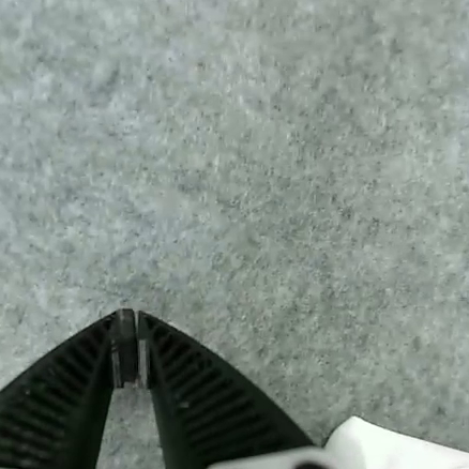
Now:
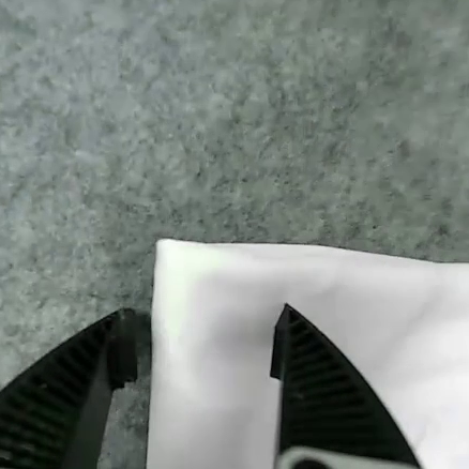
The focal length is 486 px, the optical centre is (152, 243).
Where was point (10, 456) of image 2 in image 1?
on the gripper
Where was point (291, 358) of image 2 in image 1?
on the gripper
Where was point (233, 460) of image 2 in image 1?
out of view
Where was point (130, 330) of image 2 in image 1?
on the gripper
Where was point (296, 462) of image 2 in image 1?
on the gripper
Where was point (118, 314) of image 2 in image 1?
on the gripper
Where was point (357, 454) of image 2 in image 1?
on the gripper
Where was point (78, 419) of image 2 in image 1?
on the gripper
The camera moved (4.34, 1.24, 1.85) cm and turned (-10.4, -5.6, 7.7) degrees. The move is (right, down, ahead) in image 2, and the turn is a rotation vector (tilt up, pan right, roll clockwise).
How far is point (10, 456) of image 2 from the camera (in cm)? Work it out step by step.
Same point in image 1: it moves with the camera, so can't triangulate
Estimated depth ≈ 8.2 cm
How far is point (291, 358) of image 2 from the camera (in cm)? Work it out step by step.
Same point in image 1: it moves with the camera, so can't triangulate
Estimated depth ≈ 10.8 cm
